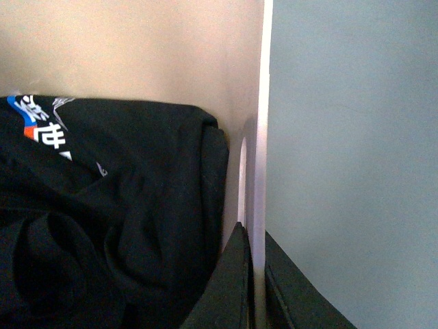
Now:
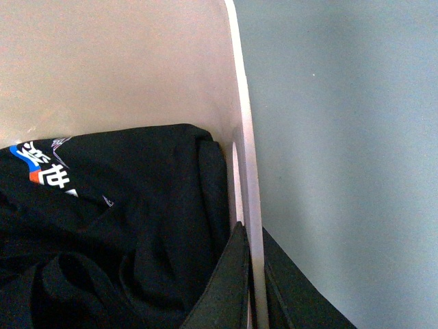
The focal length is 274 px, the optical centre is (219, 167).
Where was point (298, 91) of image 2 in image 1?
[315, 63]
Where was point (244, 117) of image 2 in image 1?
moved
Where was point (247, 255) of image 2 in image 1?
on the gripper
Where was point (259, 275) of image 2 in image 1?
on the gripper
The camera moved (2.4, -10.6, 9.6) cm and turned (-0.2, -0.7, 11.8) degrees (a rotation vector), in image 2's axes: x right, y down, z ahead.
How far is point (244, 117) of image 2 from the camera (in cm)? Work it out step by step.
Same point in image 1: it moved, so can't triangulate
Estimated depth: about 8.1 cm
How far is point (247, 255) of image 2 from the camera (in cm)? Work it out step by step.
Same point in image 1: it moves with the camera, so can't triangulate
Estimated depth: about 7.8 cm
